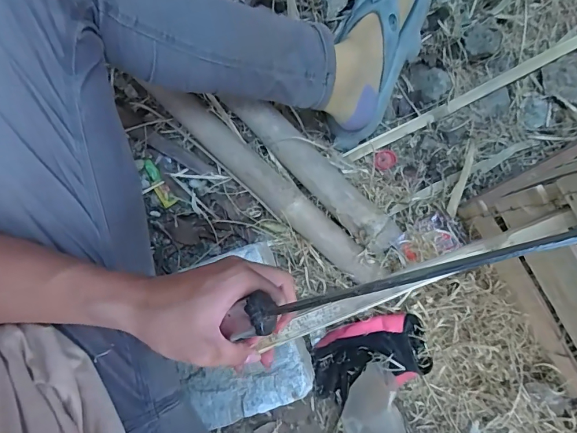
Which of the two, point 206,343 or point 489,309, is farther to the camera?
point 489,309

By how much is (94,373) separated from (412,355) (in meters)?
0.393

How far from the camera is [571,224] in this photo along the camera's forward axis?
388 millimetres

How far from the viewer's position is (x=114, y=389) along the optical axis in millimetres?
345

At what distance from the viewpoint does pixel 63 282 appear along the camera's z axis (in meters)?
0.295

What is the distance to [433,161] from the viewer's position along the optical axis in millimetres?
637

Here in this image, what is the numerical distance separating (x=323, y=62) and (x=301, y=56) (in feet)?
0.101

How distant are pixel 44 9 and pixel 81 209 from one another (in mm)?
170

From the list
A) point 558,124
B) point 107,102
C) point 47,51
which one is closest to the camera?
point 47,51

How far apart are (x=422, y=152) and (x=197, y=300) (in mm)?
470

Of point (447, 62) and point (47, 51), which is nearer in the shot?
point (47, 51)

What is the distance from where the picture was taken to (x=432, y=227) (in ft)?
1.911

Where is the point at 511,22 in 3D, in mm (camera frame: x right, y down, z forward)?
(357, -311, 639)

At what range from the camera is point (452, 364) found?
557 mm

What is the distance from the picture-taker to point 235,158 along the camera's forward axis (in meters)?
0.601

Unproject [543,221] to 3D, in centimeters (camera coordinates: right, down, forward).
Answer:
(24.3, 0.5, 38.6)

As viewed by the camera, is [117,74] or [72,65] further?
[117,74]

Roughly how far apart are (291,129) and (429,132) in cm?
22.5

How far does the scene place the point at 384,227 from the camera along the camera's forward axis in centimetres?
57.0

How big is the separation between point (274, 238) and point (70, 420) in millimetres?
356

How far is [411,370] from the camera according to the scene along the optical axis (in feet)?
1.807

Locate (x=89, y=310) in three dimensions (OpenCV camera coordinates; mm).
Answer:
(-147, 69, 298)

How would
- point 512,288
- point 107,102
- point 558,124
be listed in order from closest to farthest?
point 107,102 → point 512,288 → point 558,124
